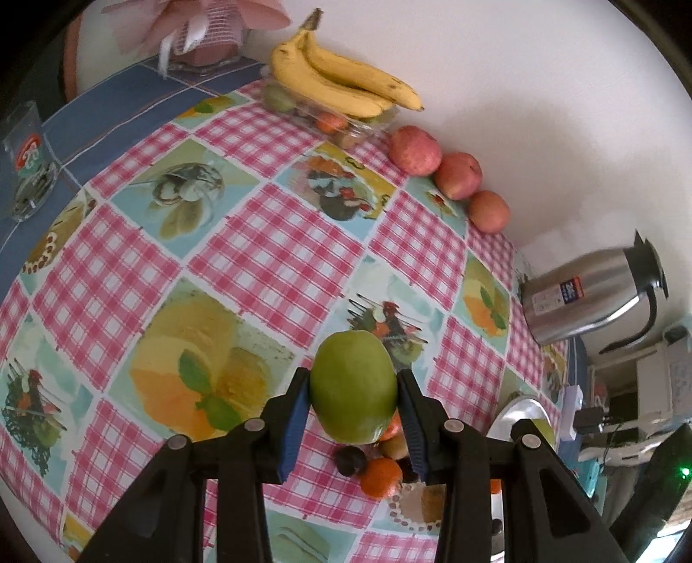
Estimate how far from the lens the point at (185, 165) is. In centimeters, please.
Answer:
It's roughly 20.6 cm from the lens.
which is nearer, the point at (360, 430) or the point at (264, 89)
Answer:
the point at (360, 430)
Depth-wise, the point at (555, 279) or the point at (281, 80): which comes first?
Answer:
The point at (281, 80) is in front.
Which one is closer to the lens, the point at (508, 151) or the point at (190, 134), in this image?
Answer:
It looks like the point at (190, 134) is nearer.
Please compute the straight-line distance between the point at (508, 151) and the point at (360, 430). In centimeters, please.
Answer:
About 44.2 cm, straight-line.
